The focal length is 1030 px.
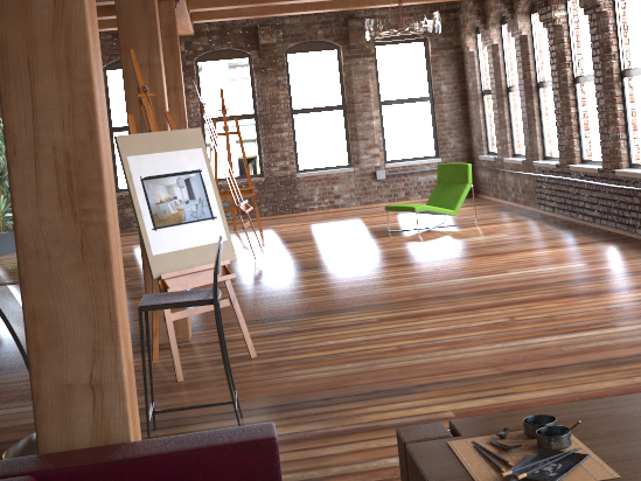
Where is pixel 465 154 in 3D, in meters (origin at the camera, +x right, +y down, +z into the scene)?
(2.43, -1.44, 17.25)

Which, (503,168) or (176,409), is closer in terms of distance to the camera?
(176,409)

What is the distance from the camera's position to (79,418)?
337 cm

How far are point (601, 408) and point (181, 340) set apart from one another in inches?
194

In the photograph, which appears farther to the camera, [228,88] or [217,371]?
[228,88]

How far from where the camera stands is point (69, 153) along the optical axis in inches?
129

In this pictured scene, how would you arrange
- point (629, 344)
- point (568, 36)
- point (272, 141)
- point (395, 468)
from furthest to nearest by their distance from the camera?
point (272, 141) > point (568, 36) > point (629, 344) > point (395, 468)

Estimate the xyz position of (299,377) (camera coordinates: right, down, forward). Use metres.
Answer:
(-0.12, 0.82, 6.37)

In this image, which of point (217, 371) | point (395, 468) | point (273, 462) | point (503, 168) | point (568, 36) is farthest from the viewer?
point (503, 168)

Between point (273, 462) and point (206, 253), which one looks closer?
point (273, 462)

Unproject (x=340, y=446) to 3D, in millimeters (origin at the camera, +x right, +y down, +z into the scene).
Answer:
(96, 960, 4981)

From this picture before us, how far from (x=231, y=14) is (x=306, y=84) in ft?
8.54

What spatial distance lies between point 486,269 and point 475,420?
253 inches

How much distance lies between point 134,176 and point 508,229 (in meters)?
6.63

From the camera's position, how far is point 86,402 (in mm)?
3370

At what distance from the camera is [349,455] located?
15.9ft

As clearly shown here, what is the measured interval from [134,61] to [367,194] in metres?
10.4

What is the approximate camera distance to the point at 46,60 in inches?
128

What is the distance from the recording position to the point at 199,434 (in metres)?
3.33

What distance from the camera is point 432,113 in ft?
56.6

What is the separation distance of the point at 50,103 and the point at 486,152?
45.9ft

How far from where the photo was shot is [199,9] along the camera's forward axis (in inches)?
528

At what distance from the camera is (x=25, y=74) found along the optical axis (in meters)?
3.24
